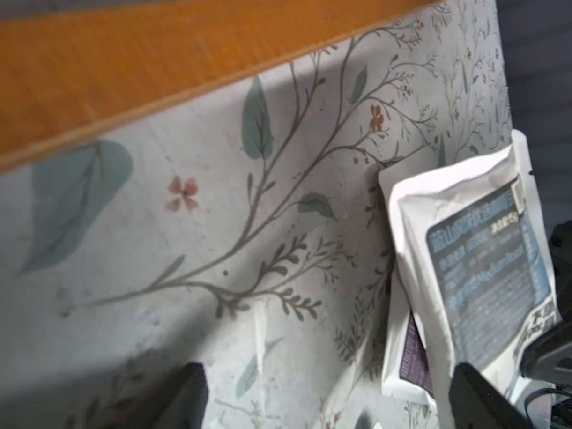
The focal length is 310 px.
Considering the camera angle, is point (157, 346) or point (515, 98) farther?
point (515, 98)

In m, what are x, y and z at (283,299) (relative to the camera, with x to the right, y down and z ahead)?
(0.000, 0.031, 0.129)

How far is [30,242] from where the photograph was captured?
3.08 inches

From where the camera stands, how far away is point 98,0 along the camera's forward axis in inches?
3.37

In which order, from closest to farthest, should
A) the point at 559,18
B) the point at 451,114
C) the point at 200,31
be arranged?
the point at 200,31 < the point at 451,114 < the point at 559,18

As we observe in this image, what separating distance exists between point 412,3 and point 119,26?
0.510 ft

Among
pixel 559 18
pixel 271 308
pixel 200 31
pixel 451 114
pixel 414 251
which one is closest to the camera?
pixel 200 31

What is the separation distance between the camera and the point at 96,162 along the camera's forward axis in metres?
0.086

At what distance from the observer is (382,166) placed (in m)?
0.184

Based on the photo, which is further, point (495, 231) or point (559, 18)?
point (559, 18)

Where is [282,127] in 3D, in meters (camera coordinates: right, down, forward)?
(-0.001, -0.034, 0.129)

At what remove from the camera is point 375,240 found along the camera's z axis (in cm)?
17.6

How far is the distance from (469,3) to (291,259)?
0.358 m

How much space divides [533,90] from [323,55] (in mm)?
532

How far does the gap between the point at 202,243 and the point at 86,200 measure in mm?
33

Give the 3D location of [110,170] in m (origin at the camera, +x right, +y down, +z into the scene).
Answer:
(-0.045, -0.011, 0.088)

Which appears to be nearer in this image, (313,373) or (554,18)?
(313,373)

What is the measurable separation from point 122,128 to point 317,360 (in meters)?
0.113

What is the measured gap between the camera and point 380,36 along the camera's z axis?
18.4 centimetres

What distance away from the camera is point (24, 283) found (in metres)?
0.078

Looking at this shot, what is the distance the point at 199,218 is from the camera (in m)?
0.105

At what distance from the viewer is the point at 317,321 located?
14.2 centimetres

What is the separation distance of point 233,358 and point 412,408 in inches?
6.15
